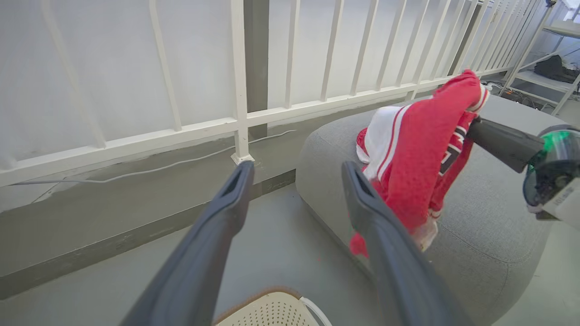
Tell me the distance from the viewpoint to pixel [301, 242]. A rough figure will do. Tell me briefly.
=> In this image, the depth of pixel [301, 242] is roughly 68 cm.
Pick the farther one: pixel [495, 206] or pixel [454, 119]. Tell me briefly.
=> When pixel [495, 206] and pixel [454, 119] are compared by camera distance, the farther is pixel [495, 206].
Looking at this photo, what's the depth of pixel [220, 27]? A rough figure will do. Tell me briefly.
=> Along the camera's viewing axis, pixel [220, 27] is 81 cm out.
